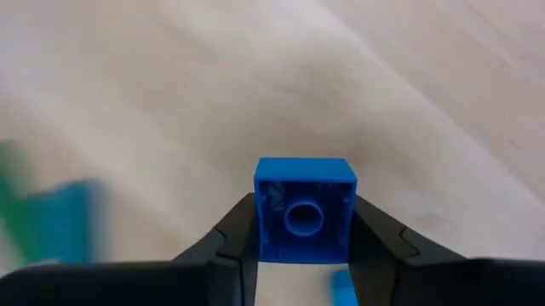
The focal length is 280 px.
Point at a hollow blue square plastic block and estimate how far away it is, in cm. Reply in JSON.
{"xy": [305, 186], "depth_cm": 8.7}
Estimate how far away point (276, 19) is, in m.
0.12
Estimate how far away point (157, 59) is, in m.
0.13
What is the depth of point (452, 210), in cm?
13.5
